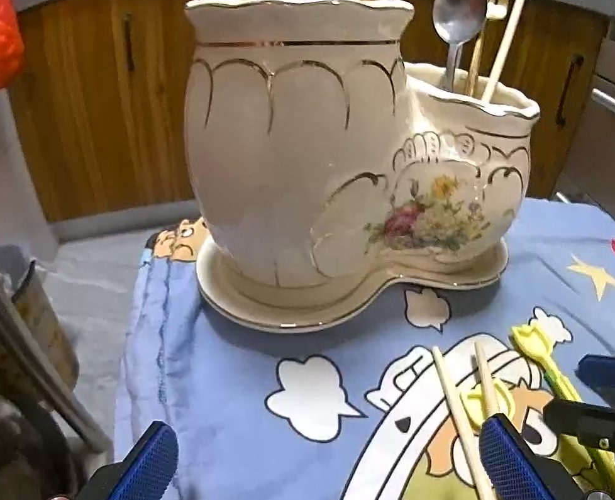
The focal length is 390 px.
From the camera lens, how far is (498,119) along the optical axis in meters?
0.14

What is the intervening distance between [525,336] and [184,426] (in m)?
0.18

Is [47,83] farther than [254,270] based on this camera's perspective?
Yes

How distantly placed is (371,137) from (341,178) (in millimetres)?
18

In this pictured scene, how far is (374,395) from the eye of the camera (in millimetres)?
166

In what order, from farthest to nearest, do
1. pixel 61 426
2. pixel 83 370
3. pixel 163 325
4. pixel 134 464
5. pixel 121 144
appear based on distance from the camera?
1. pixel 121 144
2. pixel 83 370
3. pixel 61 426
4. pixel 163 325
5. pixel 134 464

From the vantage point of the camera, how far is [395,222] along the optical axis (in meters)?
0.16

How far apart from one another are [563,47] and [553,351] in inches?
26.23

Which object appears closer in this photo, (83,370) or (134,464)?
(134,464)

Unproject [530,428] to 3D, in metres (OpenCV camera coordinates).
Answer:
(0.107, 0.082, 0.149)

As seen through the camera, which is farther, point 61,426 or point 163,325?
point 61,426

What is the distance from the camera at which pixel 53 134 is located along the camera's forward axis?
85.2 cm

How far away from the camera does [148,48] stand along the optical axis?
2.599 feet

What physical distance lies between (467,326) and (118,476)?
0.19 m

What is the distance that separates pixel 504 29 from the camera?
0.71m

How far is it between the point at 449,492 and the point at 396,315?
3.93 inches

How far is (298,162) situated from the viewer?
0.12m

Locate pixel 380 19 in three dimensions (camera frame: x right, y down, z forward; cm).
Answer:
(2.1, -7.5, 10.7)

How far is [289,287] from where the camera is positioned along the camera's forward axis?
0.555 ft

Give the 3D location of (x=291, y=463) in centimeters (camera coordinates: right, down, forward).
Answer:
(-0.7, 8.5, 13.8)

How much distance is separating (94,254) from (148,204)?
0.727ft

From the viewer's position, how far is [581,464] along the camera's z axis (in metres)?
0.13

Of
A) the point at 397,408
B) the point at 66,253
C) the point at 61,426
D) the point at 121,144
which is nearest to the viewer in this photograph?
the point at 397,408
